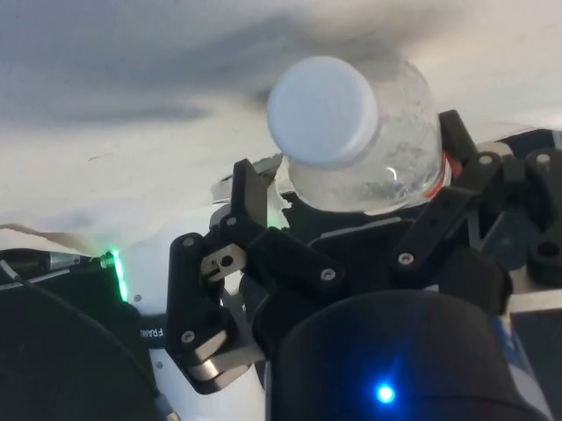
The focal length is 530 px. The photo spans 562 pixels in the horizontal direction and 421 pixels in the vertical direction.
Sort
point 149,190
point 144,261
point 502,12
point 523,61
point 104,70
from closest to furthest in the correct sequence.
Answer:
1. point 104,70
2. point 502,12
3. point 523,61
4. point 149,190
5. point 144,261

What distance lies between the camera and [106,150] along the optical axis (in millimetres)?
291

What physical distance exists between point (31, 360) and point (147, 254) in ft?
1.221

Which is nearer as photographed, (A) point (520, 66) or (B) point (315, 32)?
(B) point (315, 32)

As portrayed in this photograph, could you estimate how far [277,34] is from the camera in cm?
17.6

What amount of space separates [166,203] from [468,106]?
0.901ft

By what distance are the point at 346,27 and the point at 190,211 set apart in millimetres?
393

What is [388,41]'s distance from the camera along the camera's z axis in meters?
0.209

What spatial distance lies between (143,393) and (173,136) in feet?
2.096

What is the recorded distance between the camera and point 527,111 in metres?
0.507

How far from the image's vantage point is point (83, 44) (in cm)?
15.3

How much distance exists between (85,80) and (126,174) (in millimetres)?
202

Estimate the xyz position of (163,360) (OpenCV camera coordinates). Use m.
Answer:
(-0.127, 0.149, 0.573)

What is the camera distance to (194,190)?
49.1 cm

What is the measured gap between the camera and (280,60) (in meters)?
0.202

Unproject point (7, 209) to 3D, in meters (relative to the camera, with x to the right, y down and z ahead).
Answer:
(-0.213, -0.009, 0.417)

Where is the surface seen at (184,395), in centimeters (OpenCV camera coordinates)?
(-10.3, 18.4, 56.5)

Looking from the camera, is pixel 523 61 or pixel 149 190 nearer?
pixel 523 61

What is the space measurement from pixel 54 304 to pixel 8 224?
329 millimetres

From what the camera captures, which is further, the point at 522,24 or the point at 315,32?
the point at 522,24

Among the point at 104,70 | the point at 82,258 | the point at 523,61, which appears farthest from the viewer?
the point at 82,258

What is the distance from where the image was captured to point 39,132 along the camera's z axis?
9.14 inches

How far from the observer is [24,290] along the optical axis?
31.54 inches
